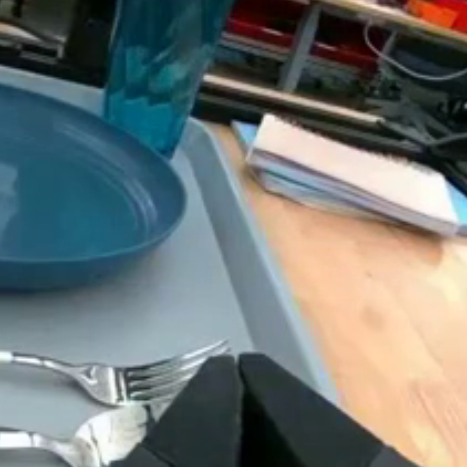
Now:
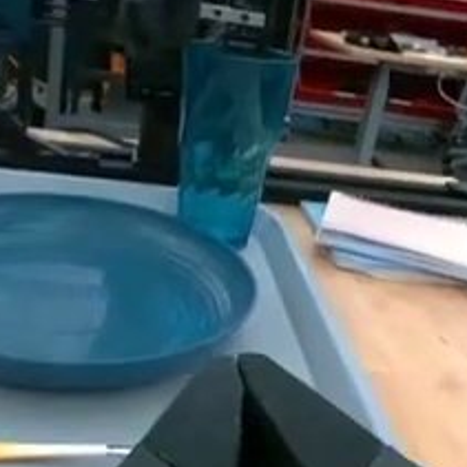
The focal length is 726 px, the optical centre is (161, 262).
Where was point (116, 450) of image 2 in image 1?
[21, 359]
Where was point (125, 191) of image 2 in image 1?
[47, 85]
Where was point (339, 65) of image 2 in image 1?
[271, 0]
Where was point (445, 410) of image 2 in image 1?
[368, 343]
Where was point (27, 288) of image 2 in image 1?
out of view
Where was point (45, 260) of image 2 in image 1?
out of view
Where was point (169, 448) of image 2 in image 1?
on the gripper
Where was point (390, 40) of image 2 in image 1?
out of view
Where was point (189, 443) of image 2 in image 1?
on the gripper
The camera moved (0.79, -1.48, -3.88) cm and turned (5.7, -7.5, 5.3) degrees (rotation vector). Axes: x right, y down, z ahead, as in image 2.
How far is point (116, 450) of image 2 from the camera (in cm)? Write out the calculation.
Same point in image 1: (21, 359)
Lens distortion: small
Without the rotation = (21, 359) rotated by (-5.7, 7.5, -5.3) degrees = (129, 440)
Shift in x = 129 − 116 = 13 px
Pixels from centre = 129 − 161 = -32 px
Depth = (focal length × move right − pixels from centre × move ahead) / shift = (726 × 0.79 − (-32) × (-3.88)) / 13 = (573.54 − 124.16) / 13 = 449.38 / 13 = 34.6 cm
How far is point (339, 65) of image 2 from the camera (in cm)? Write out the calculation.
Same point in image 1: (271, 0)
Lens distortion: small
Without the rotation = (271, 0) rotated by (-5.7, 7.5, -5.3) degrees = (344, 60)
Shift in x = 344 − 339 = 5 px, too small to triangulate
Estimated depth ≈ 348.7 cm
